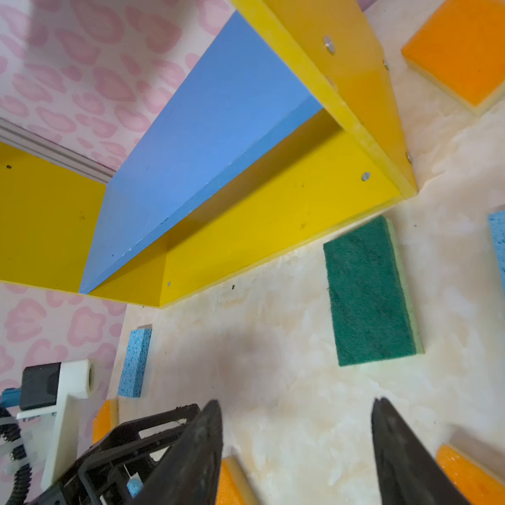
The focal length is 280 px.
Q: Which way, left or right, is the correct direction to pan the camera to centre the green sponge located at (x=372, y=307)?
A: right
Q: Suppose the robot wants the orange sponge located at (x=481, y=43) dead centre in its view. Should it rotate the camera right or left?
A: right
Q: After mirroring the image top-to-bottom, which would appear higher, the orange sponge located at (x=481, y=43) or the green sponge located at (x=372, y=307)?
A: the green sponge
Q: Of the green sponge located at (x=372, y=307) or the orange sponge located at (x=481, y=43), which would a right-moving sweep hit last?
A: the orange sponge
